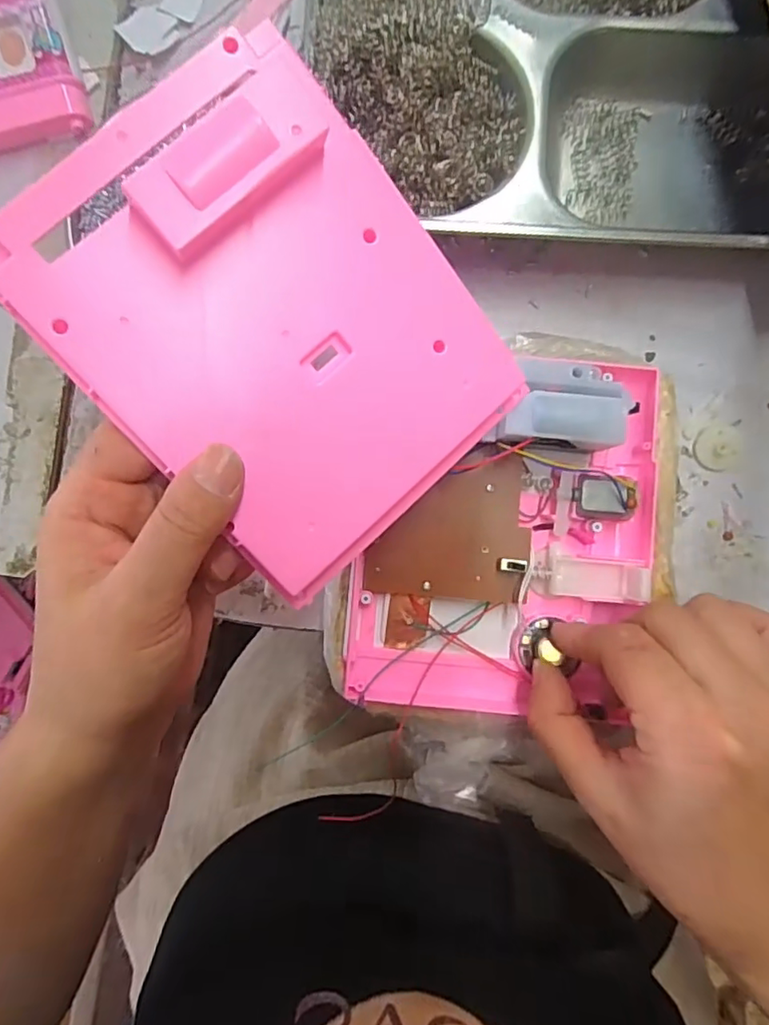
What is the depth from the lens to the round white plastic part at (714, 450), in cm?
29.8
